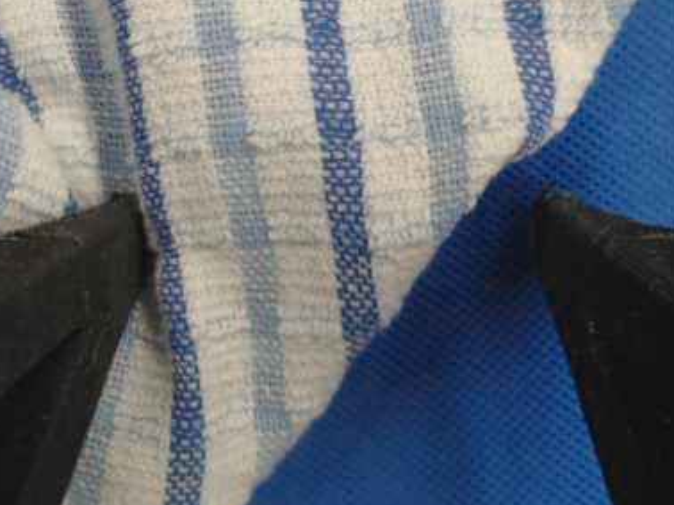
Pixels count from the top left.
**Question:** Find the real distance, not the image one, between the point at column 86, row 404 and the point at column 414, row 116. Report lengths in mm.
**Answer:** They're about 56 mm apart.

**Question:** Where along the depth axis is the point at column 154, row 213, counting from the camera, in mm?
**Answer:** Approximately 149 mm.

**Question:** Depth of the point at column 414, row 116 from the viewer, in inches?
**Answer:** It's roughly 5.7 in from the lens.

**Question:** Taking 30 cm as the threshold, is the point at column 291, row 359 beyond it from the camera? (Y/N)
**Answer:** N

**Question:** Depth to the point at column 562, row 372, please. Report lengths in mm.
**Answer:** Somewhere near 189 mm.

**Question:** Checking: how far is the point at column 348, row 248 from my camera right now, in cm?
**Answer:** Approximately 14.9 cm.

